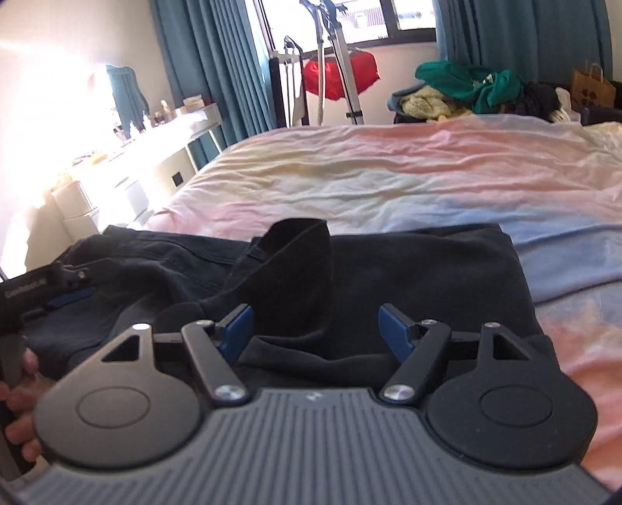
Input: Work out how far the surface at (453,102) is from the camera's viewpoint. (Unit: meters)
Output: Its depth is about 1.267 m.
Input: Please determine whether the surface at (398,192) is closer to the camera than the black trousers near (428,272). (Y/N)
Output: N.
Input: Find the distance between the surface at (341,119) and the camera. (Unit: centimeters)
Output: 160.2 cm, roughly.
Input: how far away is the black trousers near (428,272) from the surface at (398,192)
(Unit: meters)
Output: Just about 0.228 m.
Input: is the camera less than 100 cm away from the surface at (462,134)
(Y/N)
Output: Y.
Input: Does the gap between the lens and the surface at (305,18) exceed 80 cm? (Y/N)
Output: Y.
